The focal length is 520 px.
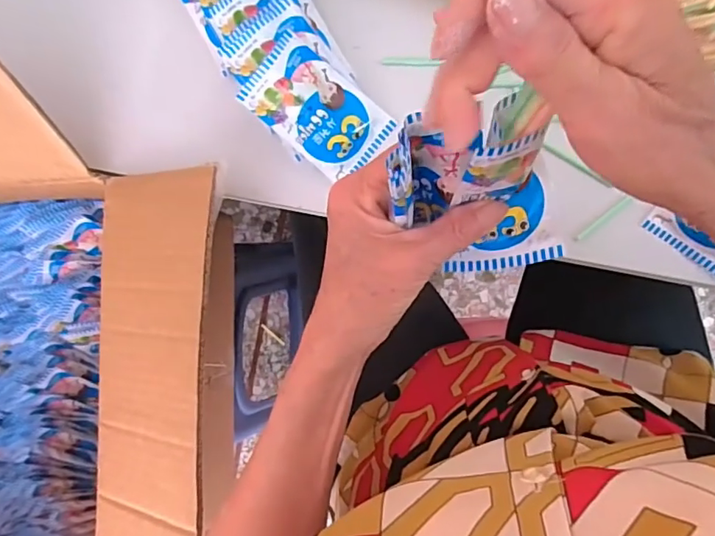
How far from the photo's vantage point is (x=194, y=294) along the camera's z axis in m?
0.362

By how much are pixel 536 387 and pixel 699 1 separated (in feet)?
0.878

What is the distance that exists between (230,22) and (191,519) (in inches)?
14.29

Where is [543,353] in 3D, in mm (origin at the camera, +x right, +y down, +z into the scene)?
(168, 77, 473)

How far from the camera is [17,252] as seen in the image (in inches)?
21.71

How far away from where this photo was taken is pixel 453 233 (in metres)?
0.267

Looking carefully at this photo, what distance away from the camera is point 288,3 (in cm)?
38.1

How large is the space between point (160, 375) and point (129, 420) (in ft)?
0.168

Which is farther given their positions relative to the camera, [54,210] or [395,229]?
[54,210]

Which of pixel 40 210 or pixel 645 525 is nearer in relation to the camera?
pixel 645 525

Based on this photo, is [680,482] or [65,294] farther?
[65,294]

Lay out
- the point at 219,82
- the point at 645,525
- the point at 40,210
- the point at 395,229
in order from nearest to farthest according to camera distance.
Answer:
the point at 645,525 → the point at 395,229 → the point at 219,82 → the point at 40,210

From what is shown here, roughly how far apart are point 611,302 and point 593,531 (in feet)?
1.326

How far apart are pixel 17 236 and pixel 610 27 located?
0.573 meters

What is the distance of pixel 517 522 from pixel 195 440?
0.730 ft

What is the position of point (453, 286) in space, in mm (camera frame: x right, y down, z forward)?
(194, 38, 1051)

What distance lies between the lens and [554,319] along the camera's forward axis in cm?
58.2

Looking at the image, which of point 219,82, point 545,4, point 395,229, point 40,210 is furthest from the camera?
point 40,210

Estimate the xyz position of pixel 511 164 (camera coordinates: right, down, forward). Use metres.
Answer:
(0.069, -0.046, 0.234)

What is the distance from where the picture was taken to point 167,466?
14.68 inches

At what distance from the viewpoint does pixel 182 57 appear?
0.434 metres

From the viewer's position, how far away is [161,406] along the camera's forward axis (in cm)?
37.8

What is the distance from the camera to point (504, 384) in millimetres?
393
